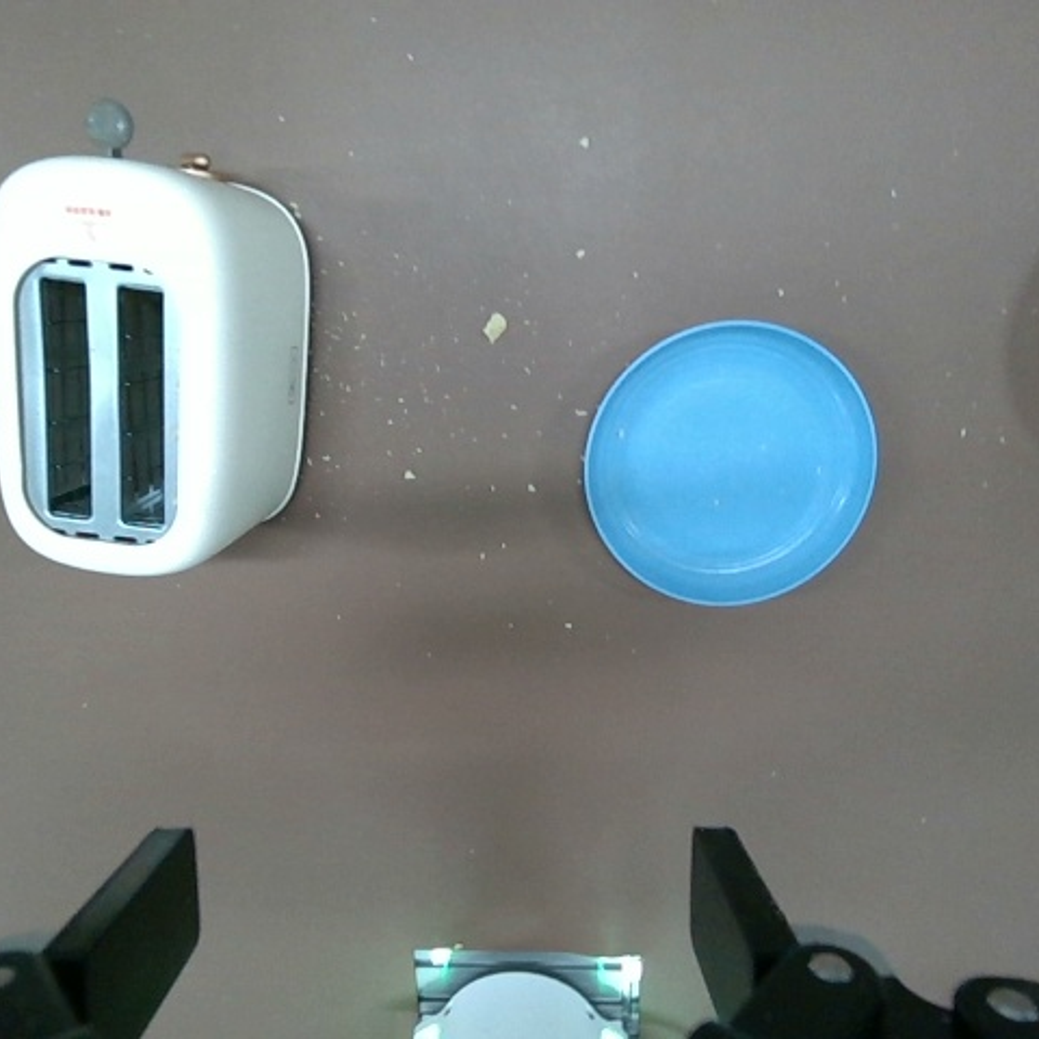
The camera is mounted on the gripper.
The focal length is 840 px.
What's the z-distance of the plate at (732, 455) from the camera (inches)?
approximately 23.4 inches
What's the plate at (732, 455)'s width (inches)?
approximately 7.8 inches
